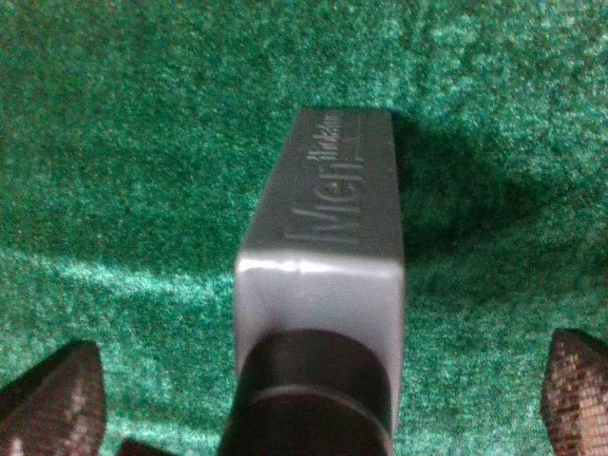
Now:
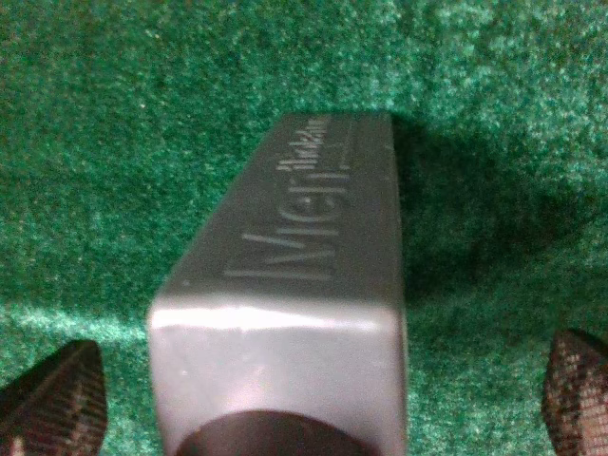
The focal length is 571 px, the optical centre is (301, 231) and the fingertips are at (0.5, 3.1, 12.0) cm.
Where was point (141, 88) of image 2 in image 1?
[183, 80]
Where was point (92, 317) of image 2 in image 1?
[128, 271]
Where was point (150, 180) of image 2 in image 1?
[186, 157]
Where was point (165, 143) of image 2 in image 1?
[201, 127]
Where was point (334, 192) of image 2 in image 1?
[353, 179]
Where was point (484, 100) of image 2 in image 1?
[466, 104]
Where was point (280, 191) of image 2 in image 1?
[313, 176]
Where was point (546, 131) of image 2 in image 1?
[514, 131]
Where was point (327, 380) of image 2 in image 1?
[355, 310]
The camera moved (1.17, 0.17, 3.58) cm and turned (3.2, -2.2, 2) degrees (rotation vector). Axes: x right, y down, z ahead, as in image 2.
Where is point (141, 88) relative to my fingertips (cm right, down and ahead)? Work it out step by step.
In image 1: (183, 80)
Lens distortion: small
With the camera's turn undone = (183, 80) rotated by (-3.2, 2.2, -2) degrees = (203, 118)
Disparity in x = 203 - 141 = 62 px
Pixels from centre = 203 - 301 = -98 px
Depth = (focal length × move right - pixels from centre × move ahead) / disparity = (571 × 1.17 - (-98) × 3.58) / 62 = (668.07 - (-350.84)) / 62 = 1018.91 / 62 = 16.4 cm
Right of the camera = (x - centre x) × depth / focal length = (141 - 301) × 16.4 / 571 = -4.6 cm
Down from the camera = (y - centre y) × depth / focal length = (88 - 231) × 16.4 / 571 = -4.1 cm
Offset = (right, down, depth) - fingertips = (-4.6, -4.1, 16.4) - (0.5, 3.1, 12.0) = (-5.1, -7.2, 4.4) cm
Between the fingers? no
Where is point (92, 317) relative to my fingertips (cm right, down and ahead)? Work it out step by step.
In image 1: (128, 271)
Lens distortion: small
With the camera's turn undone = (128, 271) rotated by (-3.2, 2.2, -2) degrees = (153, 308)
Disparity in x = 153 - 92 = 61 px
Pixels from centre = 153 - 301 = -148 px
Depth = (focal length × move right - pixels from centre × move ahead) / disparity = (571 × 1.17 - (-148) × 3.58) / 61 = (668.07 - (-529.84)) / 61 = 1197.91 / 61 = 19.6 cm
Right of the camera = (x - centre x) × depth / focal length = (92 - 301) × 19.6 / 571 = -7.2 cm
Down from the camera = (y - centre y) × depth / focal length = (317 - 231) × 19.6 / 571 = 3.0 cm
Offset = (right, down, depth) - fingertips = (-7.2, 3.0, 19.6) - (0.5, 3.1, 12.0) = (-7.7, -0.1, 7.6) cm
Between the fingers? no
